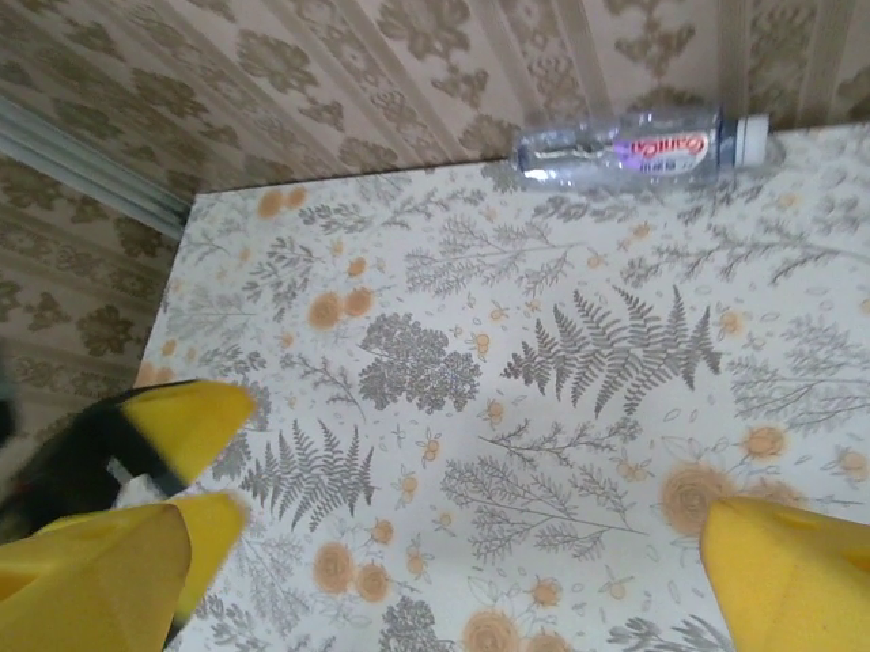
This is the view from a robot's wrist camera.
Right now, the white cap is 36.9 cm from the gripper tips.
With the gripper as reference, the bottle at (659, 148) sits to the right.
Along where the gripper points, the separation between its tips and the bottle at (659, 148) is 31.7 cm.
Per the wrist feed, pointing the jaws at the bottle at (659, 148) needs a move up.
